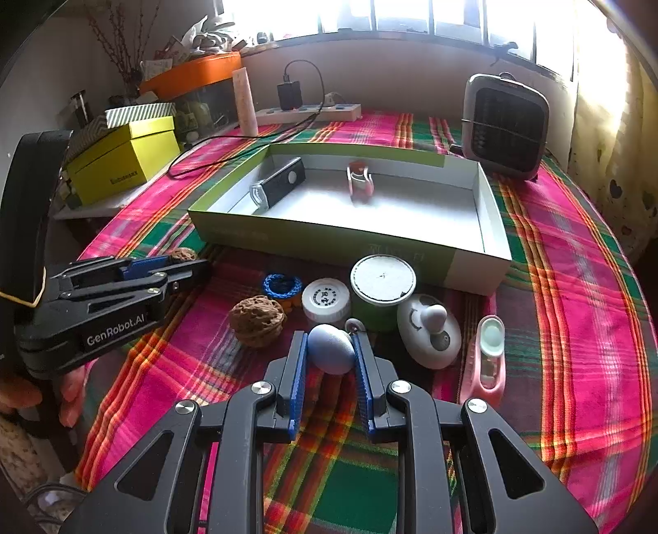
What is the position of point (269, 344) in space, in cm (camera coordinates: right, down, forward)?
(-3.3, 4.1, 14.2)

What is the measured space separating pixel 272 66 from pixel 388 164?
1.824ft

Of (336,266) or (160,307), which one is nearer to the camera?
(160,307)

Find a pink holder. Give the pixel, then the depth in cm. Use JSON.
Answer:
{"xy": [487, 366], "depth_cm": 9.9}

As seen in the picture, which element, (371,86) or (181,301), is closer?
(181,301)

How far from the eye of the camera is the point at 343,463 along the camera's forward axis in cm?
9.5

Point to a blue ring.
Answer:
(283, 284)

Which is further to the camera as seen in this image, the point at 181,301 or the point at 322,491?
the point at 181,301

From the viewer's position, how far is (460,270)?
0.451 ft

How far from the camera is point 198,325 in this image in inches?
6.09

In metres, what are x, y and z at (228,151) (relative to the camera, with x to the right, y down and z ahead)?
(-0.174, -0.219, 0.385)

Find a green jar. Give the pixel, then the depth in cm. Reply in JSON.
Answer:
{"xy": [383, 284], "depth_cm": 12.5}

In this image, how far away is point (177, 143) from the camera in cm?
44.7

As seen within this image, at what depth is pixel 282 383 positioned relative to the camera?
0.082m

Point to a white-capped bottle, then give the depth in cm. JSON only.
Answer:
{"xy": [325, 300], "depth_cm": 13.7}

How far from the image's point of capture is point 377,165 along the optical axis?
0.252 meters

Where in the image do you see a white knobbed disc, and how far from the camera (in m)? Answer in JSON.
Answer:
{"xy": [430, 333], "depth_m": 0.115}

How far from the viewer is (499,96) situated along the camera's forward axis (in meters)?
0.192

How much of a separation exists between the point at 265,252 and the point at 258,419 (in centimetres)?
14.4

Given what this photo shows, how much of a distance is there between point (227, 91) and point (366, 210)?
60.5 cm

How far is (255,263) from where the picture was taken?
18.8 cm

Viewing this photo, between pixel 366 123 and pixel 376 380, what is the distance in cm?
47.7
